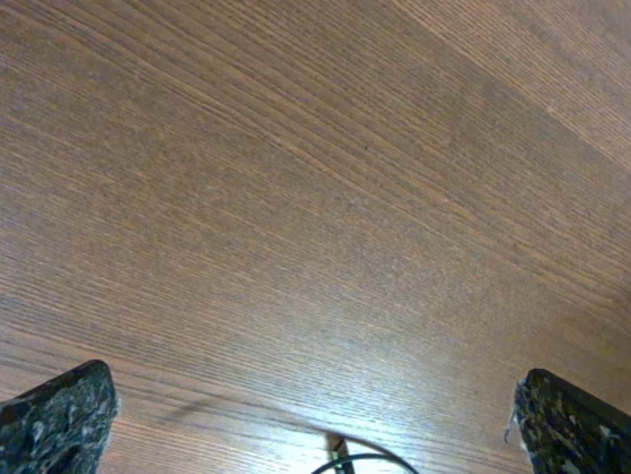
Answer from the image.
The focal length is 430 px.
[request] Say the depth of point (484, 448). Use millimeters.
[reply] Roughly 319 mm from the viewpoint.
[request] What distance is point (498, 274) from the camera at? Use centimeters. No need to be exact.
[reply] Approximately 29 cm.
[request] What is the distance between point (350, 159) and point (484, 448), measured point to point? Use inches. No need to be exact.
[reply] Approximately 10 in.
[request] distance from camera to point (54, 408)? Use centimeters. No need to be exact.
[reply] The depth is 7 cm.
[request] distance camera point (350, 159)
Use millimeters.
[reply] I'd say 251 mm.
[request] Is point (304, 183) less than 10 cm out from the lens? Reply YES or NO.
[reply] NO
